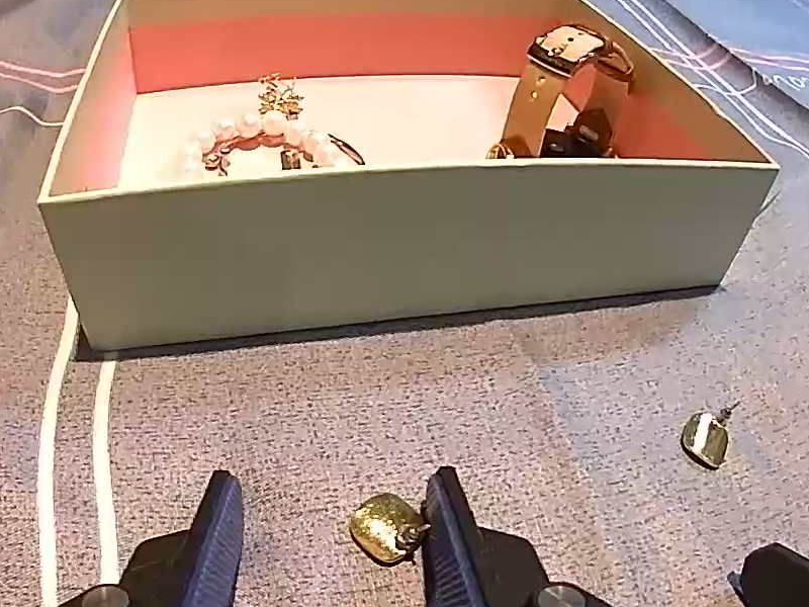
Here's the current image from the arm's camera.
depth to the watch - 6.9 inches.
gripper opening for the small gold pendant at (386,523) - 0.6 inches.
